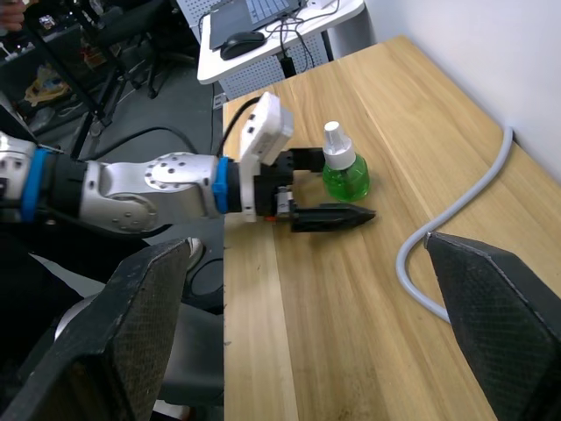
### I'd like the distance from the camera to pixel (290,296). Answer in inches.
11.3 in

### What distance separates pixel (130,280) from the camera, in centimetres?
7.2 cm

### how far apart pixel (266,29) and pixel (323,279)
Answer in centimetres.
71.7 cm

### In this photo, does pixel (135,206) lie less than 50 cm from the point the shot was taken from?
yes

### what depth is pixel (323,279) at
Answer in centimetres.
28.7 cm

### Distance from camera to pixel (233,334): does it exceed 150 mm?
yes

